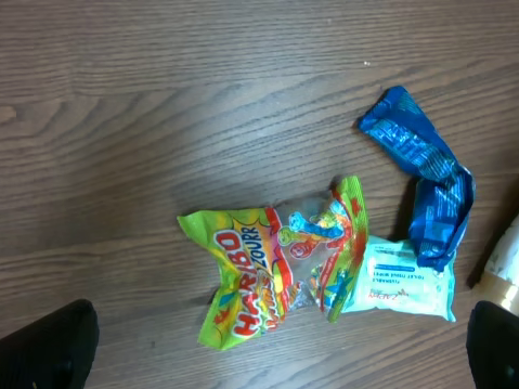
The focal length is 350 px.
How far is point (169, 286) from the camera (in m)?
0.330
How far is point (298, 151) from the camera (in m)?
0.338
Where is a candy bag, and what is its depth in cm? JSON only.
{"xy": [404, 287], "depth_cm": 34.0}
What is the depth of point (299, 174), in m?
0.341
